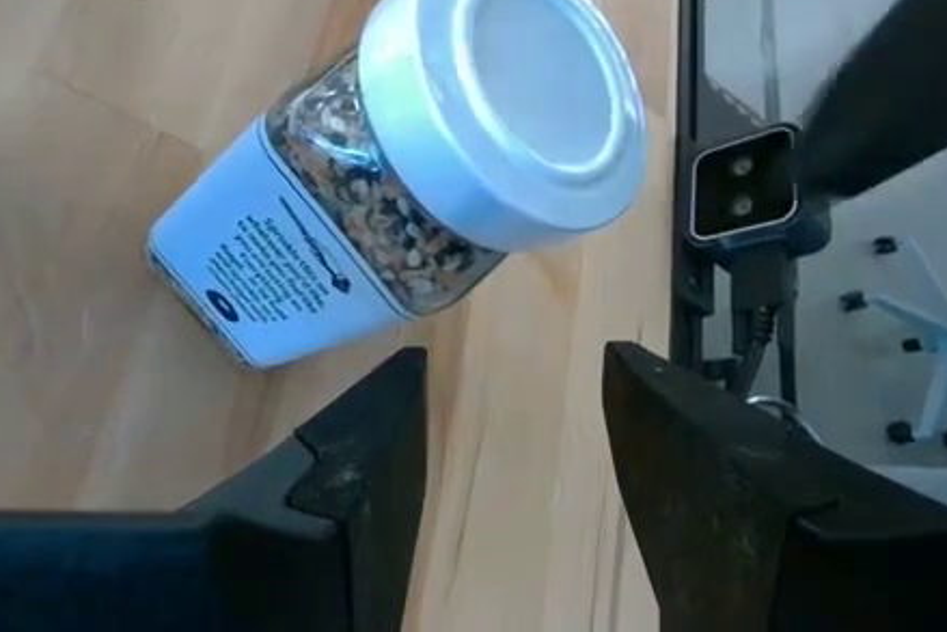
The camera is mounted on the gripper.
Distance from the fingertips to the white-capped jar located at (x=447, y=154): 4.1 cm.
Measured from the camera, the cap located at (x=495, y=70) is 9.2 cm away.
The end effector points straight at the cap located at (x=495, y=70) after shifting 0.3 cm left and 4.6 cm up.
